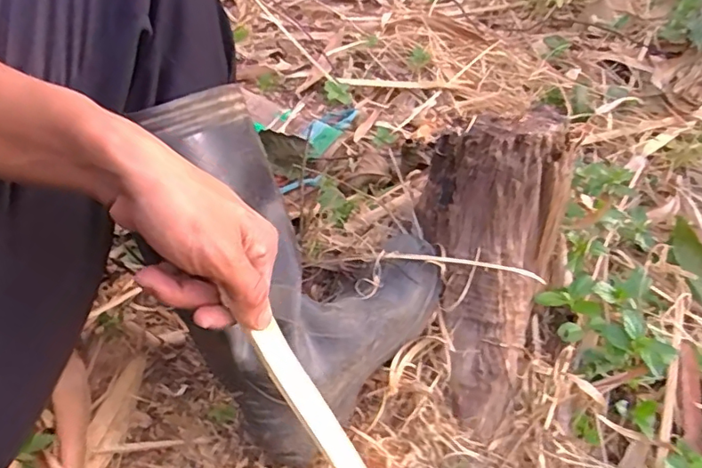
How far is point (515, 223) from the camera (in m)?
0.499
